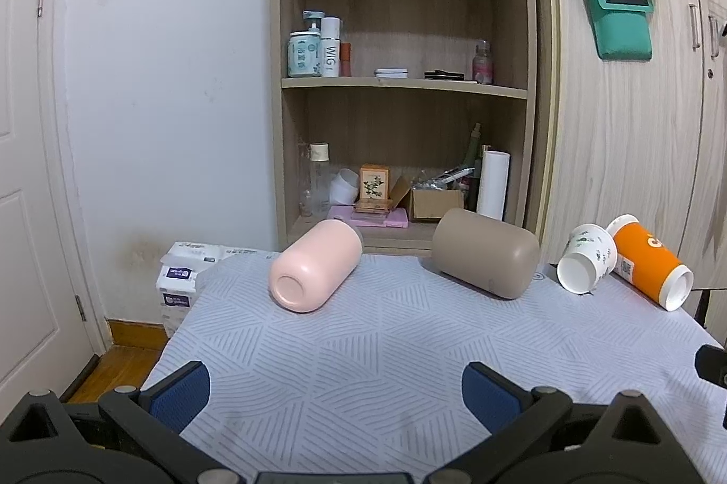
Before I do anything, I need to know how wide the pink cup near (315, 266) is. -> 2.4 inches or so.
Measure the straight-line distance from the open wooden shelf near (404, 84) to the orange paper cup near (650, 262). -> Estimated: 20.0 inches.
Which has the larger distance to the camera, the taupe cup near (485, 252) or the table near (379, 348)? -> The taupe cup, by depth.
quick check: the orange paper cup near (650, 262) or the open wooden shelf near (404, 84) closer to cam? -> The nearer one is the orange paper cup.
